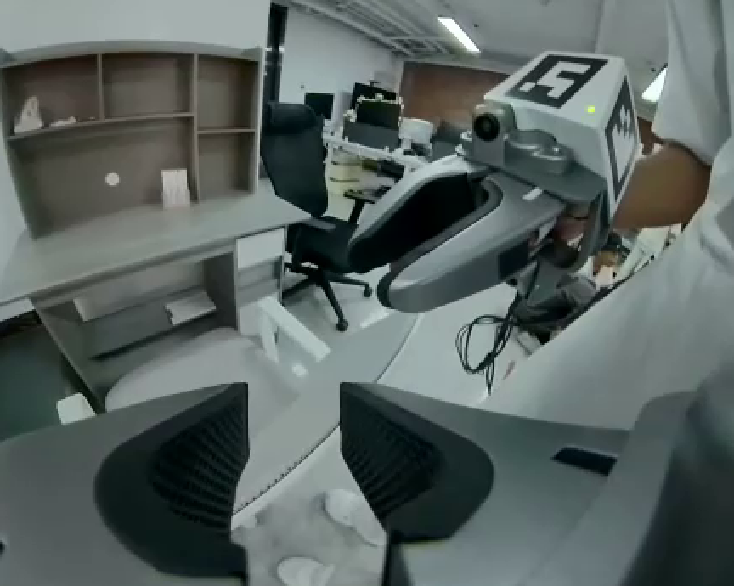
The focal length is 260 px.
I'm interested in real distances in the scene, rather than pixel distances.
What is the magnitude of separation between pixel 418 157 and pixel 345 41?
3323 millimetres

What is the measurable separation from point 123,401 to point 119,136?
2.829ft

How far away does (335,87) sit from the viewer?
388.6cm

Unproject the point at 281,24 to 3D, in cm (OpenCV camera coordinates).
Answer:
(-104.7, -401.4, 246.2)

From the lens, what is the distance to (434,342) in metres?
1.571

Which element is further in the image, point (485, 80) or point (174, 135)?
point (485, 80)

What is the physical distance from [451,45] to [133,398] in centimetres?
660.4

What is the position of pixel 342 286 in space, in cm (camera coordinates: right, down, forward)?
(-17.1, -4.6, 181.0)

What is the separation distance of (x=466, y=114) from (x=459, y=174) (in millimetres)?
6196

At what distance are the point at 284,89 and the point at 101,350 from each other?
4.359m

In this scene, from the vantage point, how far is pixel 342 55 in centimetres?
357.1

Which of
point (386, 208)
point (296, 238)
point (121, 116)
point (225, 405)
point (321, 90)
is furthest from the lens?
point (321, 90)

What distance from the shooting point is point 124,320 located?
73.1cm

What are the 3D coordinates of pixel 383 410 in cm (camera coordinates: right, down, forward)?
(0.6, 3.9, 8.4)

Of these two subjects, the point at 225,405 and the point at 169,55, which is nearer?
the point at 225,405

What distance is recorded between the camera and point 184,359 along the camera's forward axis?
1.987ft

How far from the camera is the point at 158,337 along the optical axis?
850 millimetres

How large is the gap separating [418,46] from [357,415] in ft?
22.150

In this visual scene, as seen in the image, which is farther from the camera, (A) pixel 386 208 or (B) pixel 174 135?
(B) pixel 174 135

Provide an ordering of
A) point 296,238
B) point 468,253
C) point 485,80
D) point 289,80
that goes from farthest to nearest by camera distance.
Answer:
point 485,80 → point 289,80 → point 296,238 → point 468,253

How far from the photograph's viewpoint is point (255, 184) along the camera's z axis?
0.970m

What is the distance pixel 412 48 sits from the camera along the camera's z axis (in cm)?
427.7

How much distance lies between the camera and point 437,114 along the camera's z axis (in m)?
4.970
